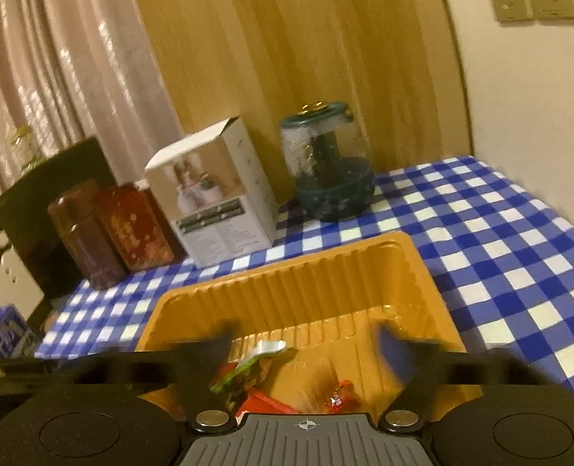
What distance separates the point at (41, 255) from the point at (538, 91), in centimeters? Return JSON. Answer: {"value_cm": 119.1}
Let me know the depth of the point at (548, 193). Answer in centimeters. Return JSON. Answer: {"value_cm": 32.9}
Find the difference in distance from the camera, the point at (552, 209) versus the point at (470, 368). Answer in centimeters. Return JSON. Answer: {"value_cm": 24.6}
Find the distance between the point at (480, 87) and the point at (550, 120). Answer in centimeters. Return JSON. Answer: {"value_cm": 17.7}
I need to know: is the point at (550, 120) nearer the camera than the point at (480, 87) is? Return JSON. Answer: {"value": true}
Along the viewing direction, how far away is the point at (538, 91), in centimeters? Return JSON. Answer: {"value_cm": 28.5}
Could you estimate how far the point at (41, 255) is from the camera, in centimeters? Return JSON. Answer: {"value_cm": 77.1}
